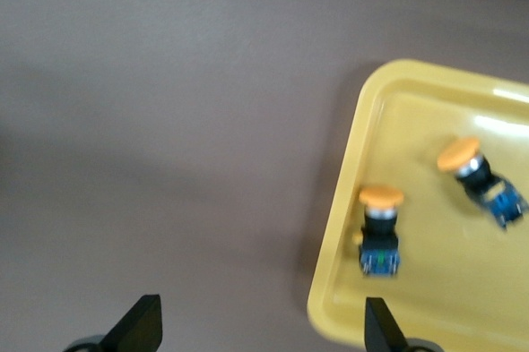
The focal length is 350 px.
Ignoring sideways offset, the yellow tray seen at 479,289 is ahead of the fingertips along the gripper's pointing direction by 0.17 metres.
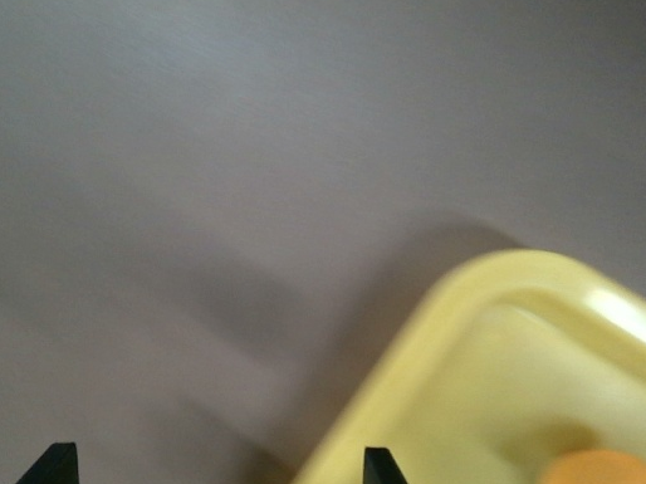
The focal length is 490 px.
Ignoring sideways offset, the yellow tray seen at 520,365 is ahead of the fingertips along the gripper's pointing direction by 0.04 metres.
